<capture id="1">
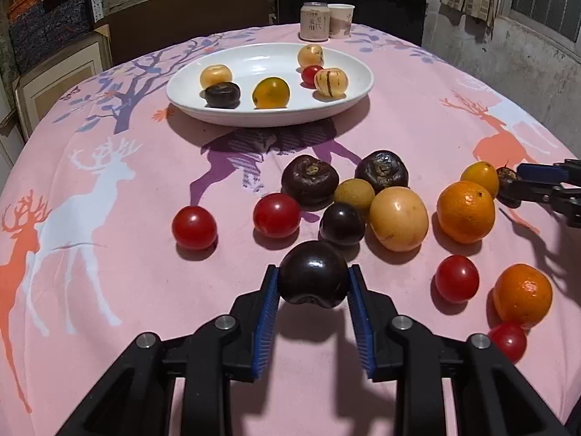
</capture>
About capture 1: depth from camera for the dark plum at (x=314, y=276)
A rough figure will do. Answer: That's 0.11m.
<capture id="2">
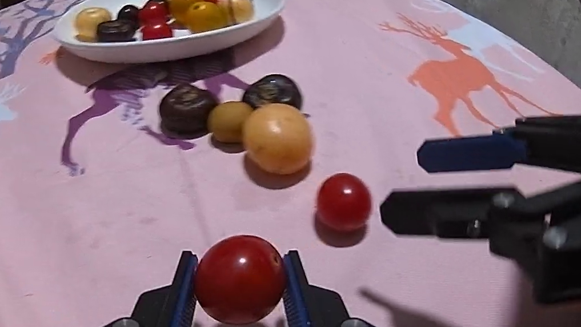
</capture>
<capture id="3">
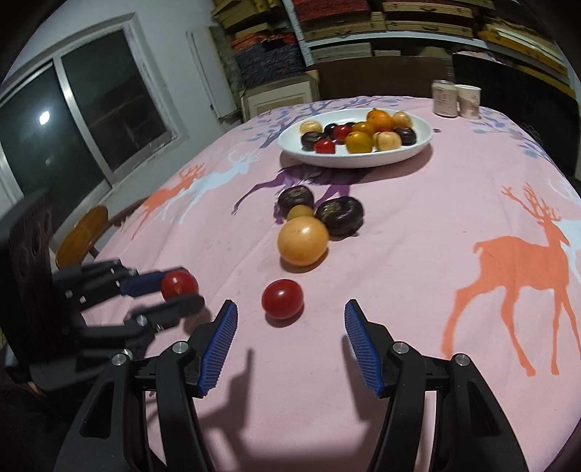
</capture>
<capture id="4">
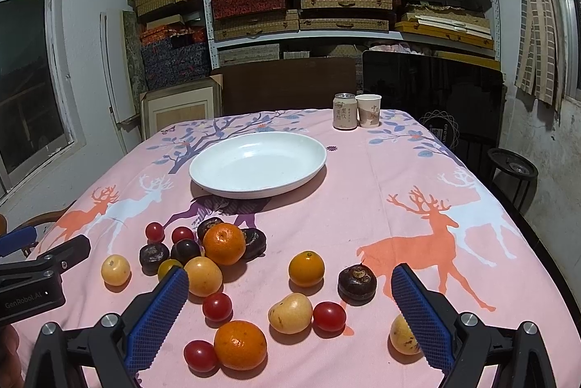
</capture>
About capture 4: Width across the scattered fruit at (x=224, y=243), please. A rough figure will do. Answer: About 0.05m, judging by the image.
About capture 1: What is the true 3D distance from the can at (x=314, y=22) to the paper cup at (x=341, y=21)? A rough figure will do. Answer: It comes to 0.07m.
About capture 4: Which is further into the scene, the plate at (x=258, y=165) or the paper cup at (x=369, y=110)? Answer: My answer is the paper cup.
